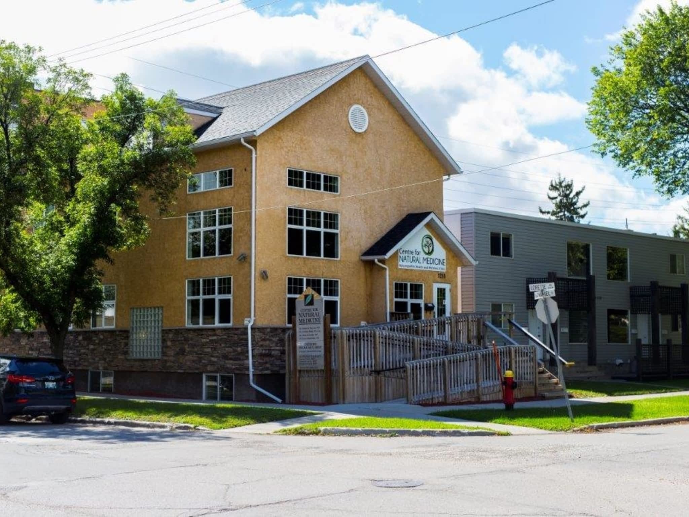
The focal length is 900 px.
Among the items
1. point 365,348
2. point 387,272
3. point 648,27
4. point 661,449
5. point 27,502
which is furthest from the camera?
point 648,27

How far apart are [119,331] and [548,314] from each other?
56.8ft

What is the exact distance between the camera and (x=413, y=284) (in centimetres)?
3080

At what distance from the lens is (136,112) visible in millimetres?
27297

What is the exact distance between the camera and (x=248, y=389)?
2664 centimetres

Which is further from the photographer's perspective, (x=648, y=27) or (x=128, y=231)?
(x=648, y=27)

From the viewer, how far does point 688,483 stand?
10.9 meters

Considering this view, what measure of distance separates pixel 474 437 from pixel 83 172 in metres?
15.3

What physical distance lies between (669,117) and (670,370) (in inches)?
433

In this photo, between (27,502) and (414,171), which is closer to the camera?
(27,502)

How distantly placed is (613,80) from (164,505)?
35.3m

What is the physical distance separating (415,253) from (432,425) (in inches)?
498

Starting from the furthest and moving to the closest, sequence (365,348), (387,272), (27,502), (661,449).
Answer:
(387,272) → (365,348) → (661,449) → (27,502)

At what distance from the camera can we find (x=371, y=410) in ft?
71.5

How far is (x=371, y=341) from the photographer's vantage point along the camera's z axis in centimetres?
2475

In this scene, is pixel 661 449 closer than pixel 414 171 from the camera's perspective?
Yes

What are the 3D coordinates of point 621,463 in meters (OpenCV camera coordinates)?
(3.94, 2.92, 12.83)

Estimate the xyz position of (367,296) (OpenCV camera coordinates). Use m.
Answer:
(0.78, 1.27, 29.89)

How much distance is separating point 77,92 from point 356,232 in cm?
973

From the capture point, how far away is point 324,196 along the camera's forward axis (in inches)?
1139

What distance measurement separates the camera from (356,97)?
30422 mm

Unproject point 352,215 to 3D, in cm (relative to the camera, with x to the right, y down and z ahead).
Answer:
(27, -143, 2975)

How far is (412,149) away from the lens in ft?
107
